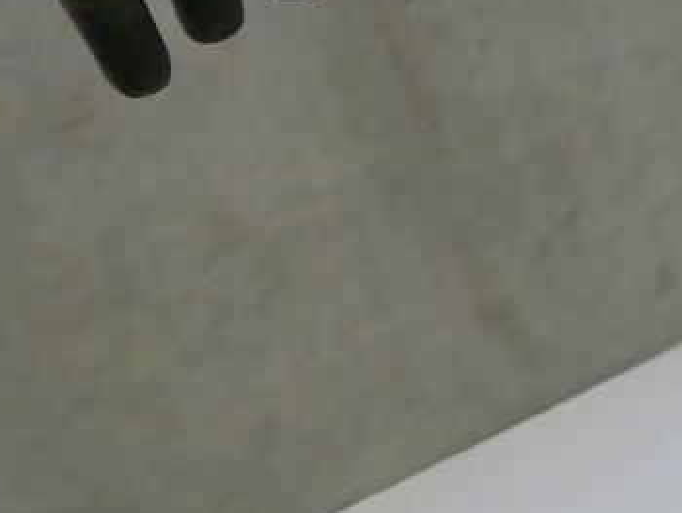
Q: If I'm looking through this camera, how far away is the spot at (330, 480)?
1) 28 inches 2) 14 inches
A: 1
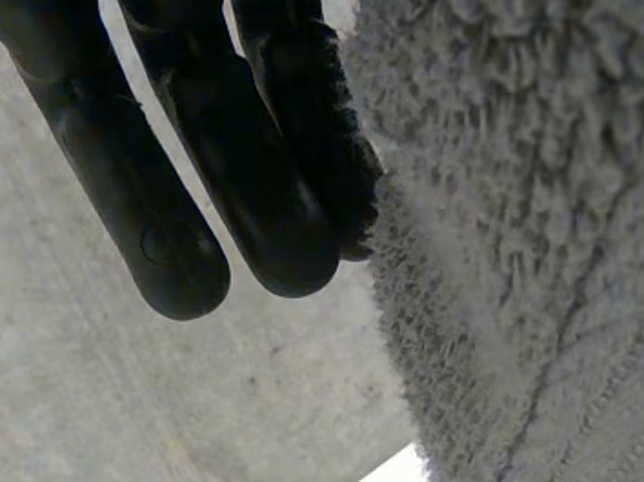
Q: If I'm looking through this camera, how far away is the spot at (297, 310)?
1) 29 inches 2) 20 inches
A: 1
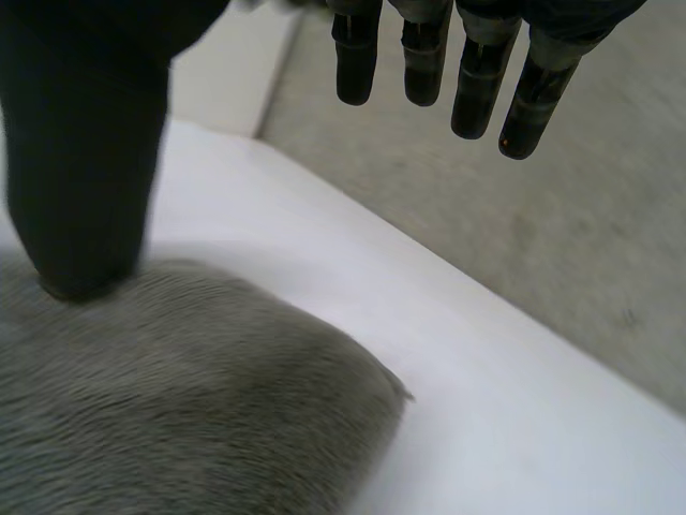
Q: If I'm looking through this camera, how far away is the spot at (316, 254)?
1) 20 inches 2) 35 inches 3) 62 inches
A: 1
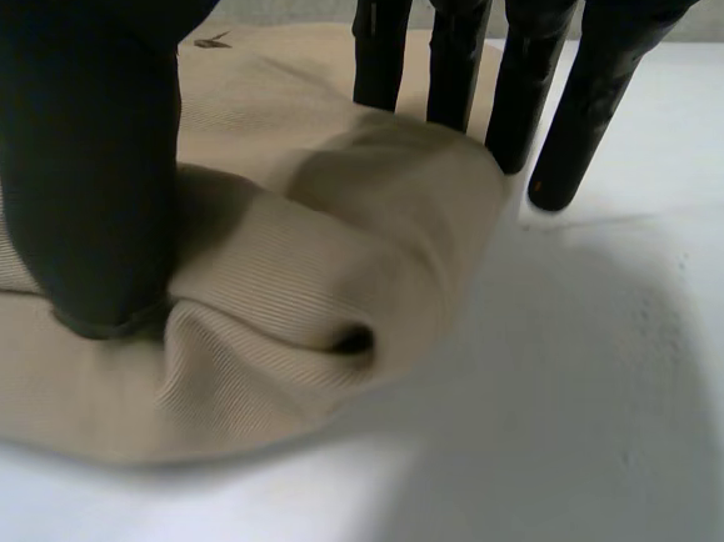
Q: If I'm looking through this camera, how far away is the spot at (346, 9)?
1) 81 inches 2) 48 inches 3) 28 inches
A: 3
